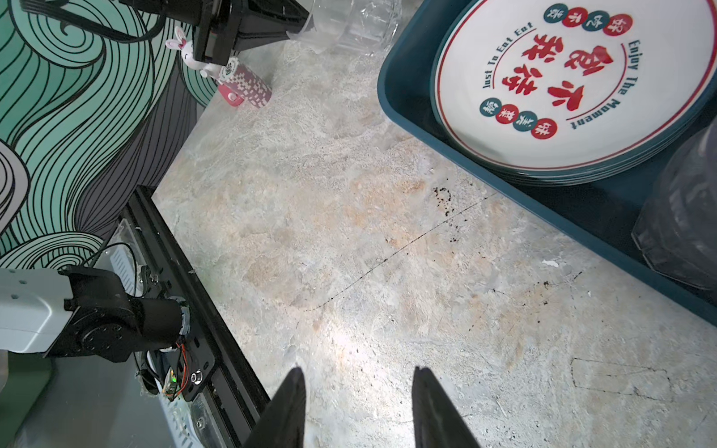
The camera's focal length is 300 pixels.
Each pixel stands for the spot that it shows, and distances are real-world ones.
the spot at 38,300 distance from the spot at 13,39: 366 millimetres.
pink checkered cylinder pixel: 245,86
